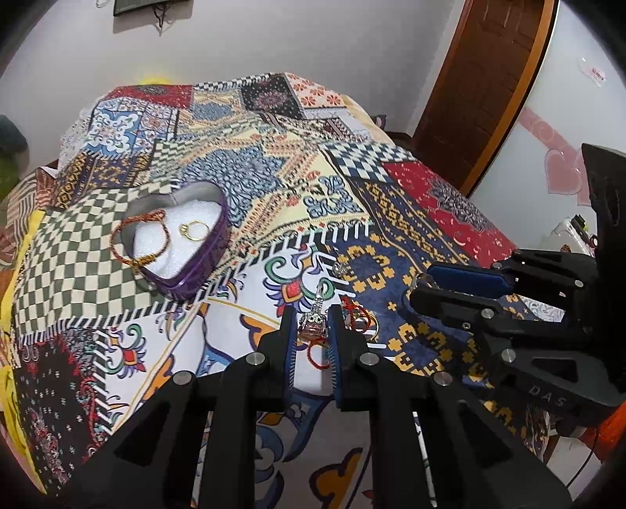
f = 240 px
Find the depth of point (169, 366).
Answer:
5.1 in.
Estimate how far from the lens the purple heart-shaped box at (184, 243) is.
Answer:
6.6 in.
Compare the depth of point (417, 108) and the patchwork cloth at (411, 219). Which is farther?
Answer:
Point (417, 108).
